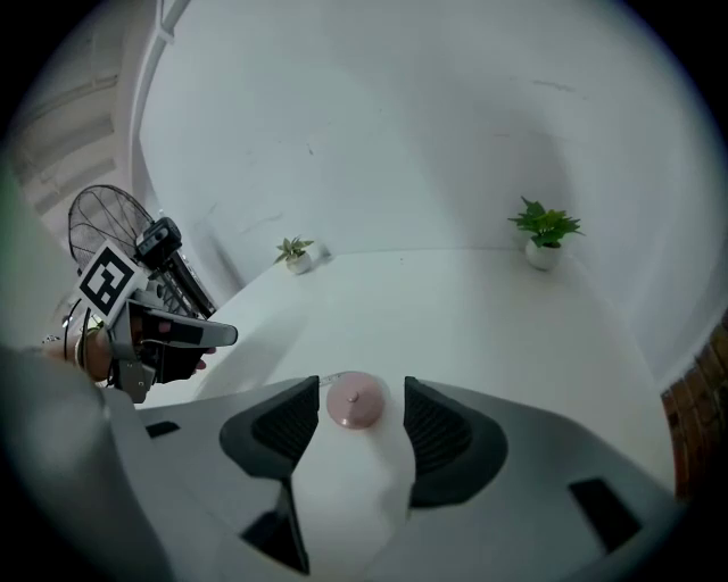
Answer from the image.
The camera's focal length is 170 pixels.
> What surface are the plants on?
A white tabletop
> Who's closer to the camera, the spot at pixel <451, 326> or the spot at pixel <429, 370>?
spot at pixel <429, 370>
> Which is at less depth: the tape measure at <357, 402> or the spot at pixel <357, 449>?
spot at pixel <357, 449>
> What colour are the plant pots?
White
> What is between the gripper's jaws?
A round pink object is between the gripper's two black jaws.
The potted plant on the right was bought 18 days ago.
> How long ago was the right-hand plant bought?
18 days ago
